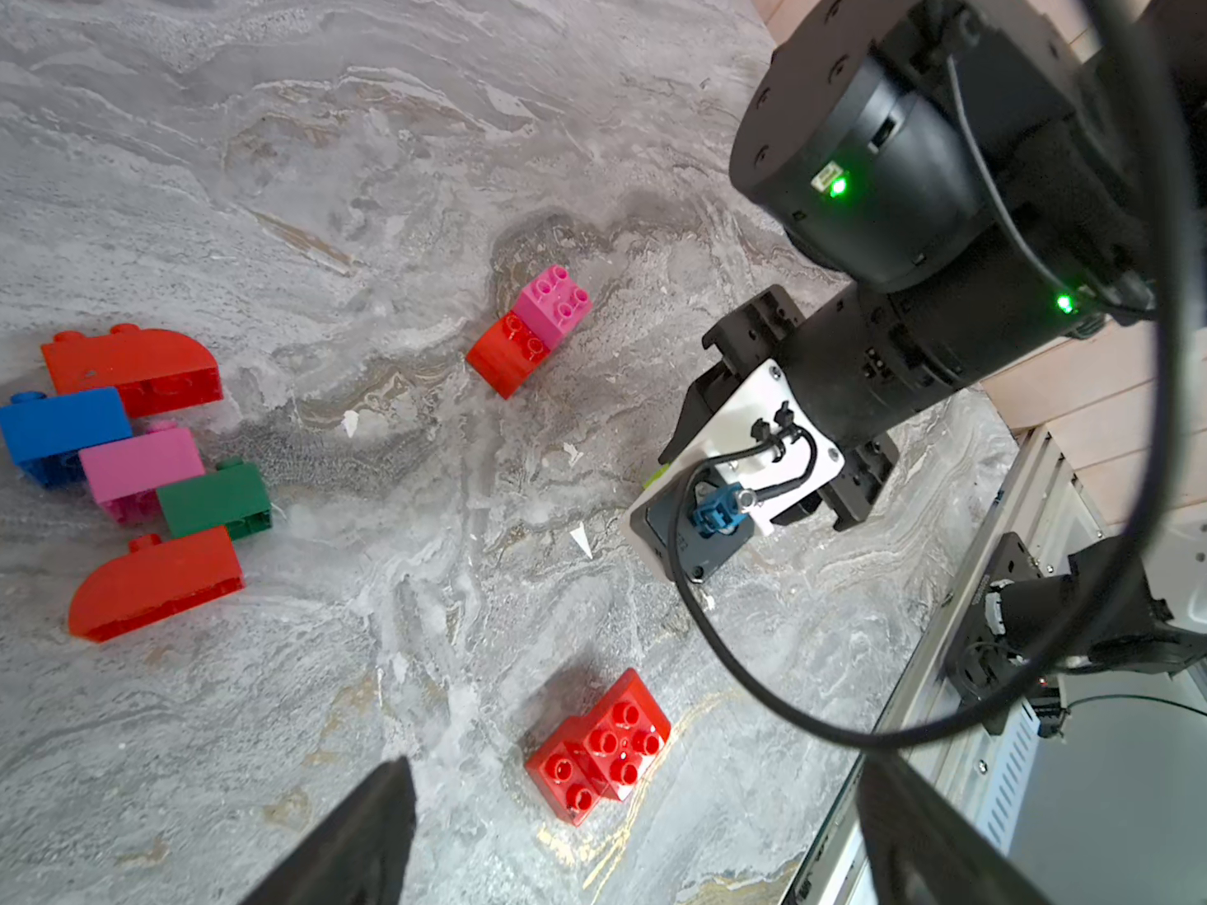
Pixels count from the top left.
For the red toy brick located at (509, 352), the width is 4 centimeters.
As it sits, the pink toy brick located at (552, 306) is 4 centimeters tall.
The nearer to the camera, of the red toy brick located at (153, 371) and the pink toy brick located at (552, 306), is the red toy brick.
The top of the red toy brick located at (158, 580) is 3 centimeters above the tabletop.
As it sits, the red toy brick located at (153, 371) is 3 centimeters tall.
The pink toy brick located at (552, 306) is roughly 4 centimeters across.
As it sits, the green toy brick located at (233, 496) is 3 centimeters tall.
